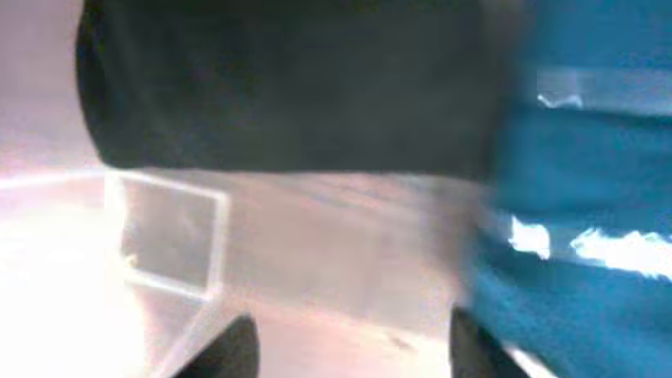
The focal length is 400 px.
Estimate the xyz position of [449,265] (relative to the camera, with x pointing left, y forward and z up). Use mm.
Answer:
(-64, 224, -43)

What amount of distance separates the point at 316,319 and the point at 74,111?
0.654 feet

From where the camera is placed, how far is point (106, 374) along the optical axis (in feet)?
0.963

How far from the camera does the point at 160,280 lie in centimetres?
26.4

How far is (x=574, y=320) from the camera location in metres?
0.154

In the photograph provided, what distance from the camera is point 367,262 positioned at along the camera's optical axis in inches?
9.21

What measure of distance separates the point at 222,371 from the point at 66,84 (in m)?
0.246

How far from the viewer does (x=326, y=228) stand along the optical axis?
23.4 cm

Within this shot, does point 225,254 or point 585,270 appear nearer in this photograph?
point 585,270

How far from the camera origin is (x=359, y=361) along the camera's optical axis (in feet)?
0.825

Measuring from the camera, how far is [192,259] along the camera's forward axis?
255 millimetres

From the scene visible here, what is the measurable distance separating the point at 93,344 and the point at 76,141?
0.149 meters

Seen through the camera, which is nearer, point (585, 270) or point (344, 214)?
point (585, 270)

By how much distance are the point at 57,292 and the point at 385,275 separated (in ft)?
0.773

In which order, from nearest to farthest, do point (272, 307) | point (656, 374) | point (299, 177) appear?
point (656, 374) → point (299, 177) → point (272, 307)

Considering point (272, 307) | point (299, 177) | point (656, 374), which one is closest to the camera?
point (656, 374)

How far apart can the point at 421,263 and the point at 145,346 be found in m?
0.204

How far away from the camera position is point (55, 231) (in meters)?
0.271

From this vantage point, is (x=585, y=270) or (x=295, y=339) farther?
(x=295, y=339)

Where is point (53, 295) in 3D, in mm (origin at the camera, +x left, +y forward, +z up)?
(204, 284, -77)

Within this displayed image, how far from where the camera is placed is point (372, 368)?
25.1cm

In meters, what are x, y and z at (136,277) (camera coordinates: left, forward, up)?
(0.134, 0.267, -0.060)

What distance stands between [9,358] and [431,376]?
1.055 feet
